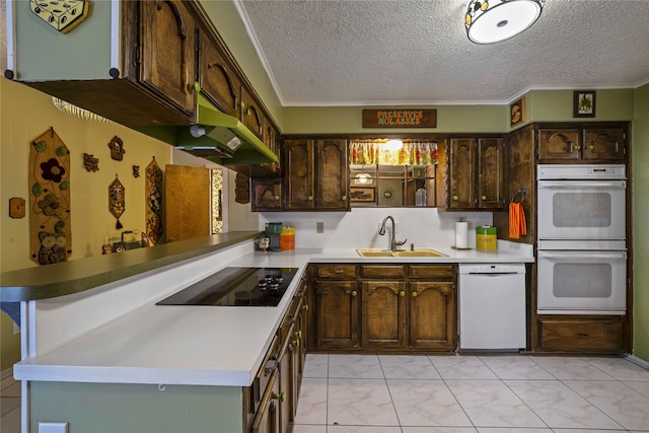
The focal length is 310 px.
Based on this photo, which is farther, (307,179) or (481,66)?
(307,179)

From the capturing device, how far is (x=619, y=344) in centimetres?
285

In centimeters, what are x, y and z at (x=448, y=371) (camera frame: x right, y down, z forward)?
(103, 129, 261)

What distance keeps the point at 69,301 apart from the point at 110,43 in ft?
2.66

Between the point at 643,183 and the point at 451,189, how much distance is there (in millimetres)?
1544

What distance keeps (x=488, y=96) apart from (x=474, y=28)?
1.57 metres

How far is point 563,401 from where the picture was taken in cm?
221

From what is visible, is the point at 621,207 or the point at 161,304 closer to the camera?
the point at 161,304

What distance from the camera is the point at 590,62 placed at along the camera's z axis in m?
2.45

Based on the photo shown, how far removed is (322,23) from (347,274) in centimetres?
203

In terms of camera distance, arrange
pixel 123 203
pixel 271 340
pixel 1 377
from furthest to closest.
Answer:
pixel 123 203
pixel 1 377
pixel 271 340

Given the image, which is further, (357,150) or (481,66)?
(357,150)

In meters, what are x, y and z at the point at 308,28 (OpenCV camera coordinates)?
(-0.10, -1.19, 2.00)

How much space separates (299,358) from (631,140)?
344cm

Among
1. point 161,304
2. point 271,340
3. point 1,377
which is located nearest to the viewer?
point 271,340

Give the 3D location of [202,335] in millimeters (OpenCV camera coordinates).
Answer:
(-409, 397, 1053)

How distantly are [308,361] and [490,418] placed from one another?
1.43 meters

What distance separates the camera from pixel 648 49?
2266 millimetres

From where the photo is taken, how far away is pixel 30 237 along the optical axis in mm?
2748

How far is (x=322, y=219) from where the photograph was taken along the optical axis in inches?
140

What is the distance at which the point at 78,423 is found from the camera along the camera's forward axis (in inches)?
34.2

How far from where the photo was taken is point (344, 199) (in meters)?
3.28

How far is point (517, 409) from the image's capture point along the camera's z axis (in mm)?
2107
